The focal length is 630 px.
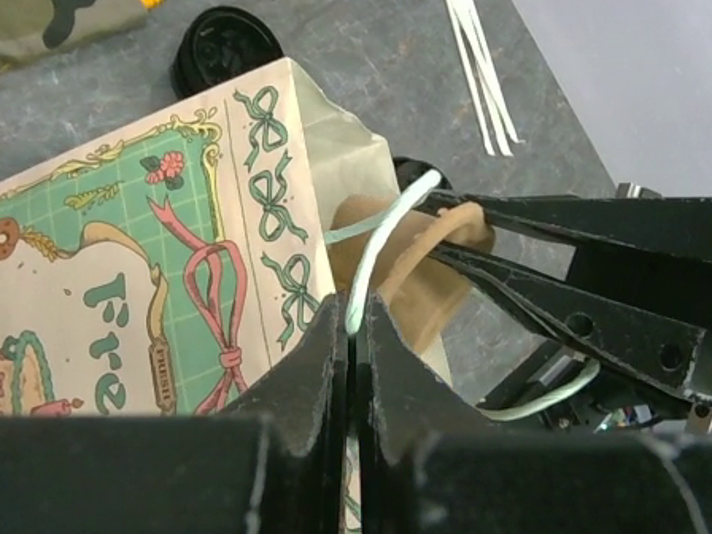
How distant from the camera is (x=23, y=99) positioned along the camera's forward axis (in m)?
0.452

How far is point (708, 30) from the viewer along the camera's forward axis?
2.450ft

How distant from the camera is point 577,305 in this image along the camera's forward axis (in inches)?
8.44

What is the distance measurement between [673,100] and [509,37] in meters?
0.233

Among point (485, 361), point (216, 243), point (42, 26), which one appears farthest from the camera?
point (485, 361)

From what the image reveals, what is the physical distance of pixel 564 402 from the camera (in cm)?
66.5

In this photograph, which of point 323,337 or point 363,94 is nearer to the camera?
point 323,337

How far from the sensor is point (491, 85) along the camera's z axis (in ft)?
2.550

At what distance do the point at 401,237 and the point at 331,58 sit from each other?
1.555 feet

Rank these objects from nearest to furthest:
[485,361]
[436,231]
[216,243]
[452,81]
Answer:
[436,231]
[216,243]
[485,361]
[452,81]

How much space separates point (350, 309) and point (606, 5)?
0.849m

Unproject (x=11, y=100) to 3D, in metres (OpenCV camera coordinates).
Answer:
(-0.252, -0.122, 0.447)

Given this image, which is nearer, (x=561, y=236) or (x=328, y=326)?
(x=328, y=326)

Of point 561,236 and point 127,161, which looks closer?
point 561,236

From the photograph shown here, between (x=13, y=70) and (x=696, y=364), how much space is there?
1.574ft

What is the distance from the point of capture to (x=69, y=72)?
47.7 cm

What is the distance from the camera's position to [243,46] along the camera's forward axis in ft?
1.713

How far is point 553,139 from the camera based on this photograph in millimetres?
823

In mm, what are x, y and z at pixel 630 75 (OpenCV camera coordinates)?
(375, -262, 830)

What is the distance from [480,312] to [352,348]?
55.8 centimetres

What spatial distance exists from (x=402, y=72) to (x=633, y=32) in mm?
349

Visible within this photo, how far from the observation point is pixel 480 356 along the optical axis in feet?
2.080

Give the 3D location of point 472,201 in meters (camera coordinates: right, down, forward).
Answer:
(0.045, -0.025, 0.238)
